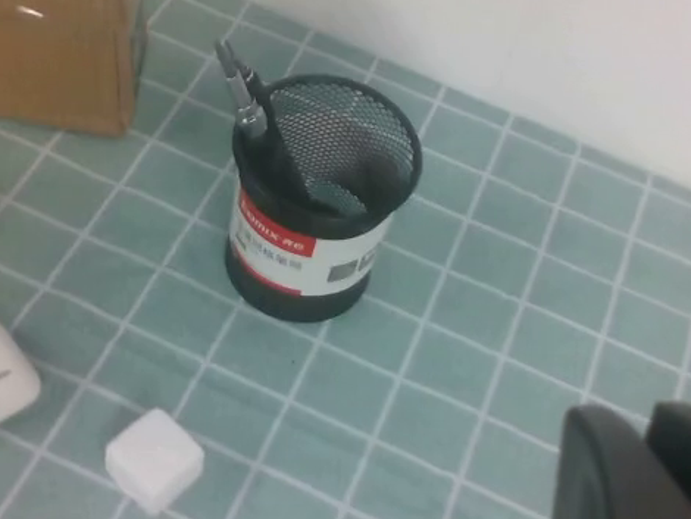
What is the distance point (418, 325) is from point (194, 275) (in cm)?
14.7

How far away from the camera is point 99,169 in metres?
0.584

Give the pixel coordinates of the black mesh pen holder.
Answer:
(321, 197)

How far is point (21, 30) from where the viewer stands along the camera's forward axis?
51.9cm

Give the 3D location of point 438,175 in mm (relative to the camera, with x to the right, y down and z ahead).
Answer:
(68, -61, 656)

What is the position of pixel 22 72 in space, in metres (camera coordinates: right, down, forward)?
(-0.199, -0.115, 0.546)

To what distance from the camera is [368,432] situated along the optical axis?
1.686 feet

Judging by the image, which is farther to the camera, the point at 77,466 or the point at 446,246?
the point at 446,246

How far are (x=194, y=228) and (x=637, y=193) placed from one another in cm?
34.8

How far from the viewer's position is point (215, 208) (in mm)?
592

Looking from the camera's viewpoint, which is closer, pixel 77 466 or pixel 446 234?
pixel 77 466

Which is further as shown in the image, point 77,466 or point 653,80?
point 653,80

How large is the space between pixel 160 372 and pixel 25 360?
0.255 ft

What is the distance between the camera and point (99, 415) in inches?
18.64

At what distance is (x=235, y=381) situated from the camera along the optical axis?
510 mm

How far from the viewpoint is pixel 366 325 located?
0.561 meters

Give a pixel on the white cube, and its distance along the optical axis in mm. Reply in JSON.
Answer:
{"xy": [155, 457], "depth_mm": 437}

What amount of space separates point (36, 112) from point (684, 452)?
540 millimetres

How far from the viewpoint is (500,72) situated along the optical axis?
2.162 feet
